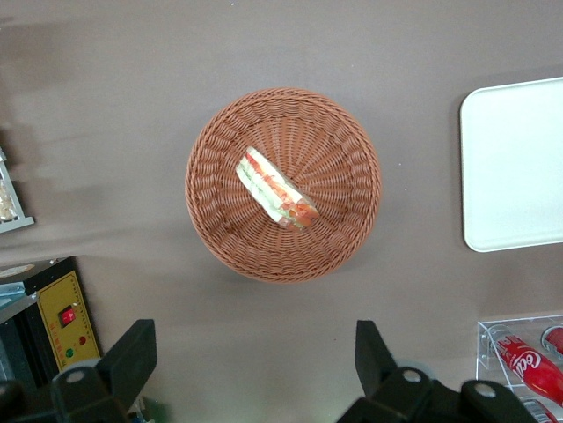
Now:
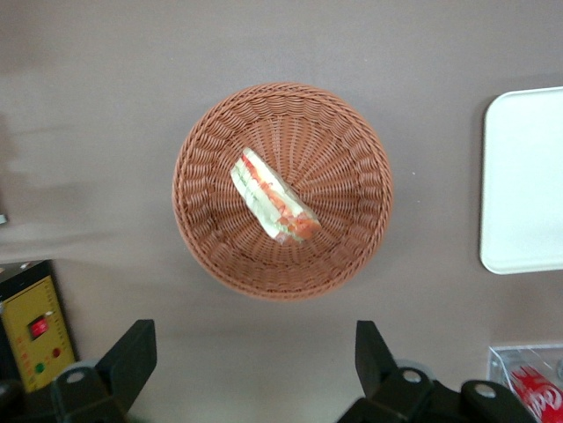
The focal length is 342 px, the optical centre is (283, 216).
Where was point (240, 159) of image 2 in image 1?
[244, 157]
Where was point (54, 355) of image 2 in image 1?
[81, 343]
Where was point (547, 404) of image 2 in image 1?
[528, 365]
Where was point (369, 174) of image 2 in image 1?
[359, 165]
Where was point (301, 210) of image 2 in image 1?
[300, 196]
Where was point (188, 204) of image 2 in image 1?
[199, 198]
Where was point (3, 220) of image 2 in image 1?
[31, 222]
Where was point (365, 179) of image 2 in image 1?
[356, 170]
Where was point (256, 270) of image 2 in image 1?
[262, 257]
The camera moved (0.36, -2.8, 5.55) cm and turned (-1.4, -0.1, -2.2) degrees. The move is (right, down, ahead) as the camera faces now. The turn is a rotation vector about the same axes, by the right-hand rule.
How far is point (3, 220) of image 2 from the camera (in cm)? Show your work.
In image 1: (31, 222)
Lens distortion: small
With the camera's turn undone = (31, 222) rotated by (1.4, 0.1, 2.2) degrees = (32, 204)
Disparity in x = 32 - 3 = 29 px
Pixels from centre = 32 - 283 = -251 px
Depth = (focal length * move right - pixels from centre * move ahead) / disparity = (342 * 0.36 - (-251) * 5.55) / 29 = (123.12 - (-1393.05)) / 29 = 1516.17 / 29 = 52.3 cm
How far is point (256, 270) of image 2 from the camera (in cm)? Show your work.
In image 1: (262, 257)
Lens distortion: small
With the camera's turn undone = (262, 257) rotated by (1.4, 0.1, 2.2) degrees = (261, 248)
Disparity in y = 248 - 270 = -22 px
Pixels from centre = 248 - 216 = 32 px
Depth = (focal length * move down - pixels from centre * move ahead) / disparity = (342 * (-2.8) - 32 * 5.55) / (-22) = (-957.6 - 177.6) / (-22) = -1135.2 / (-22) = 51.6 cm
